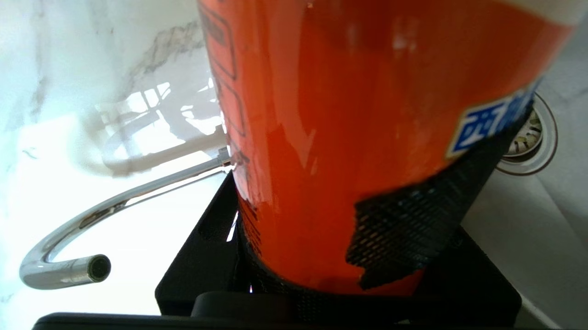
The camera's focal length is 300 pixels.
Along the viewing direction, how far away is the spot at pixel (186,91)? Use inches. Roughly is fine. 17 inches.
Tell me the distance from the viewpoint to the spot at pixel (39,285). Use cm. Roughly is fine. Around 26 centimetres.
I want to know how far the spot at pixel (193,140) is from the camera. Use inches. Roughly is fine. That's 18 inches.
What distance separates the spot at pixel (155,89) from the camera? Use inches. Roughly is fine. 16 inches, roughly.
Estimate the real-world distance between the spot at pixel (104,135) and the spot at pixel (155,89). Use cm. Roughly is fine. My estimate is 10 centimetres.
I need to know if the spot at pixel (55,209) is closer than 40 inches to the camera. yes
